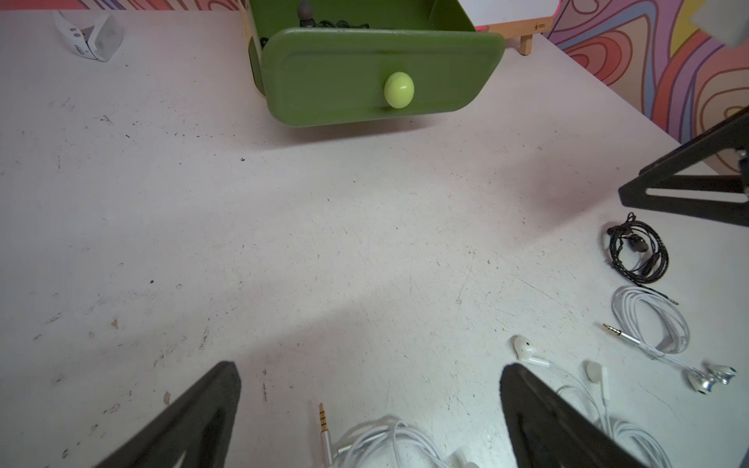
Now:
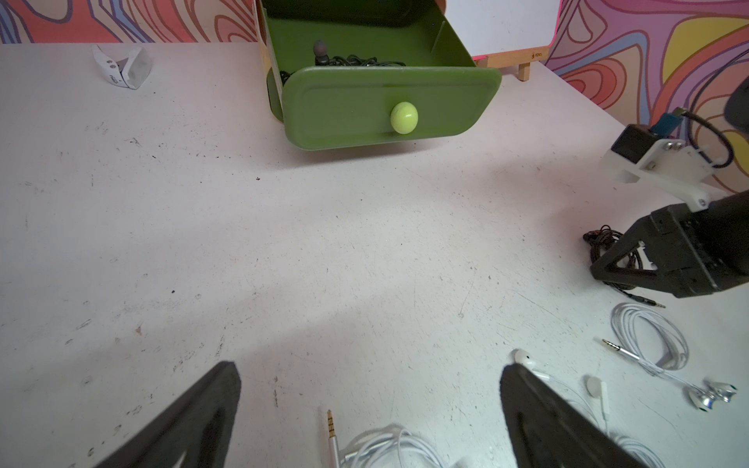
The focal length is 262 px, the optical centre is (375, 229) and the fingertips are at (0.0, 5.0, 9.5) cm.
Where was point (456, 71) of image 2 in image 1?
[455, 36]
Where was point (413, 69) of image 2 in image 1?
[408, 33]
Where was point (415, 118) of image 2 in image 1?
[410, 90]
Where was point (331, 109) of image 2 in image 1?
[318, 79]
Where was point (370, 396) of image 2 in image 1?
[364, 387]
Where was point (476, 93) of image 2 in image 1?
[478, 62]
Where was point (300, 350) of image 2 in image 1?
[290, 341]
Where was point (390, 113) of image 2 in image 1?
[384, 84]
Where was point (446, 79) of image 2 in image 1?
[444, 45]
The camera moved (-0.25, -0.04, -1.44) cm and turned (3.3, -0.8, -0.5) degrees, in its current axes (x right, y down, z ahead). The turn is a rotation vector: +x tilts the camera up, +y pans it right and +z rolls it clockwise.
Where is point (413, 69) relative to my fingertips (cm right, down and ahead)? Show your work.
Same point in image 1: (408, 33)
Lens distortion: small
Without the rotation = (408, 33) rotated by (-3.3, 0.8, 0.5) degrees = (412, 56)
Parallax in y = 56 - 69 = -13 px
Pixels from centre = 56 - 229 = -173 px
Depth = (focal length * move down - pixels from centre * move ahead) / parallax = (262 * (-0.04) - (-173) * (-1.44)) / (-13) = (-10.48 - 249.12) / (-13) = -259.6 / (-13) = 20.0 cm
Right of the camera ~ 2.9 cm
Down from the camera ~ -11.5 cm
Offset = (right, down, depth) - fingertips = (2.9, -11.5, 20.0) - (0.0, 5.0, 9.5) = (2.9, -16.5, 10.5) cm
Between the fingers? no
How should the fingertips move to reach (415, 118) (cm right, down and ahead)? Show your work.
Same point in image 1: (410, 90)
Lens distortion: small
Without the rotation = (410, 90) rotated by (-3.3, 0.8, 0.5) degrees = (414, 109)
Parallax in y = 109 - 118 = -9 px, too small to triangulate
Estimated depth ~ 22.3 cm
Right of the camera ~ 3.4 cm
Down from the camera ~ -8.9 cm
Offset = (right, down, depth) - fingertips = (3.4, -8.9, 22.3) - (0.0, 5.0, 9.5) = (3.4, -13.9, 12.8) cm
Between the fingers? no
